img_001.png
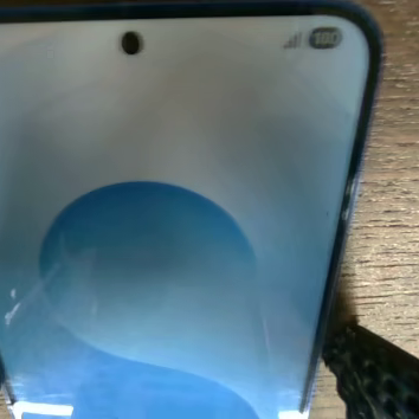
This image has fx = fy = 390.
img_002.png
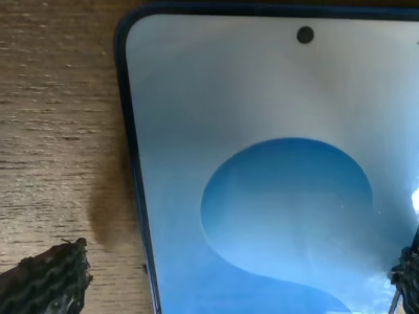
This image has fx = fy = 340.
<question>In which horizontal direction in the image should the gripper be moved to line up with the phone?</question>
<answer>right</answer>
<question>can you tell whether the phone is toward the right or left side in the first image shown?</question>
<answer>left</answer>
